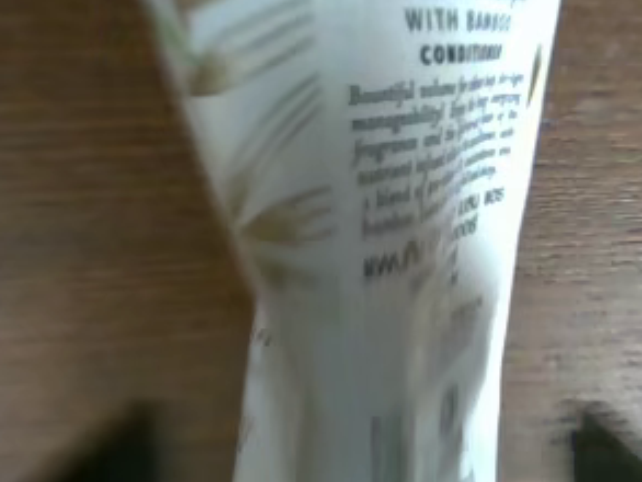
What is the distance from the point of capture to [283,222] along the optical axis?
3.12 inches

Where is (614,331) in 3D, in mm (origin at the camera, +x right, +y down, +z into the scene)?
(53, 16, 127)

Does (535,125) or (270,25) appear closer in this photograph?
(270,25)

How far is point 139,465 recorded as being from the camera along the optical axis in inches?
3.15

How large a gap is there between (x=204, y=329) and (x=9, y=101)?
49mm

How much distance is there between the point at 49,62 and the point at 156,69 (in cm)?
1.7

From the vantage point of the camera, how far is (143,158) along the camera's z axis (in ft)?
0.381

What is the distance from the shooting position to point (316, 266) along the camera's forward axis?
8.1 cm

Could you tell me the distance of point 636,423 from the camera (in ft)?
0.437

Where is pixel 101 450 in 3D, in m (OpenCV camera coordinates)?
(-0.024, 0.023, 0.081)

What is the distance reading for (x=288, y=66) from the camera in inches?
2.89

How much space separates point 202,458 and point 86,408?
22 mm

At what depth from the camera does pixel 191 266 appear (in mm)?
122

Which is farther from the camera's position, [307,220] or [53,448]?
[53,448]

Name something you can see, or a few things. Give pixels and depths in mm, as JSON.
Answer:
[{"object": "tube", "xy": [367, 115], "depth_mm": 76}]

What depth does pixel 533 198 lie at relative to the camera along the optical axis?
0.119 meters

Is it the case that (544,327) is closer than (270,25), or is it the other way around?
(270,25)

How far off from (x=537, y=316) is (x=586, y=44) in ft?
0.157
